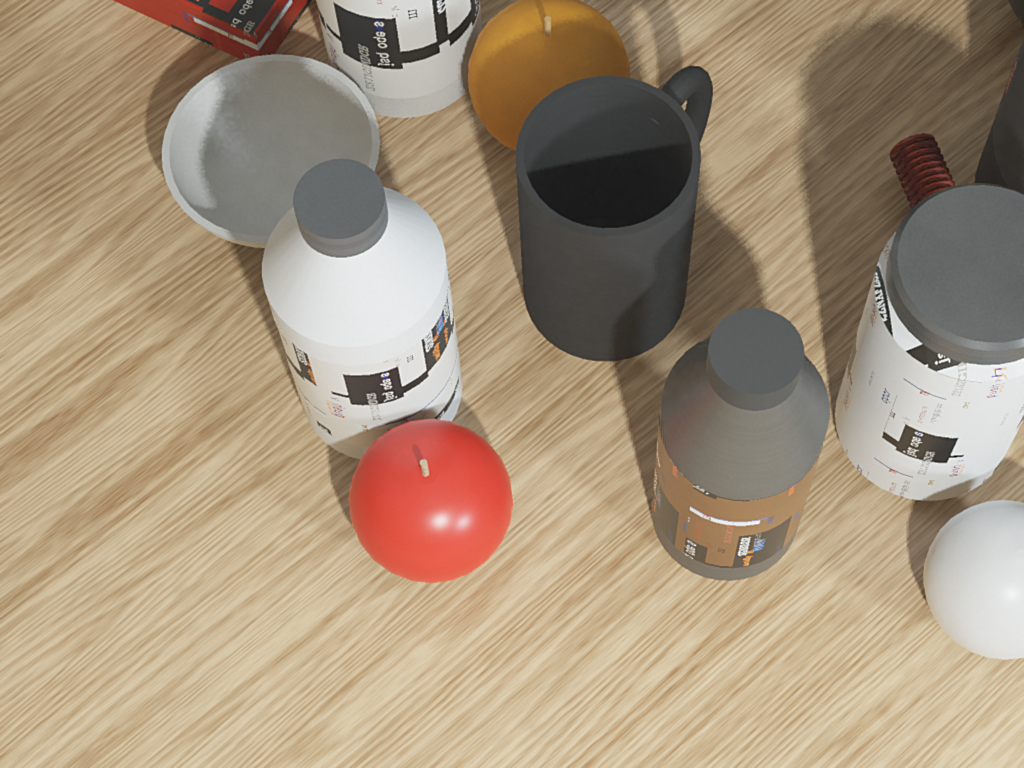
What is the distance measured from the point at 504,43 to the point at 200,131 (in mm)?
134

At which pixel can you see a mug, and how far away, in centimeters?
(610, 181), 76.2 centimeters

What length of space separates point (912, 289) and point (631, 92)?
0.14 metres

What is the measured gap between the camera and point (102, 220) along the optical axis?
31.52 inches

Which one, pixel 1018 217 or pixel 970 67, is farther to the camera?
pixel 970 67

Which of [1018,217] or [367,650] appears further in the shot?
[367,650]

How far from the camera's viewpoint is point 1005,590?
0.67m

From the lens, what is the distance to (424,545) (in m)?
0.69

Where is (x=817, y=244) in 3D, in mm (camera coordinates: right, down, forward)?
(124, -57, 786)

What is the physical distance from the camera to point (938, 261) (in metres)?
0.63

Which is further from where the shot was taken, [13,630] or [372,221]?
[13,630]

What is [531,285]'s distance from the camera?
74.4 centimetres

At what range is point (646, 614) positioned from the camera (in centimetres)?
72.4

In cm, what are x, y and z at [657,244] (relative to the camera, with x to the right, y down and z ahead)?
(5.2, -5.0, 68.8)

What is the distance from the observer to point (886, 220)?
0.79m

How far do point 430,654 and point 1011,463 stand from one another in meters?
0.23

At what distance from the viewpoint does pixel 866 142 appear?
2.639 feet

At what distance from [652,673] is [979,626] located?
0.394ft
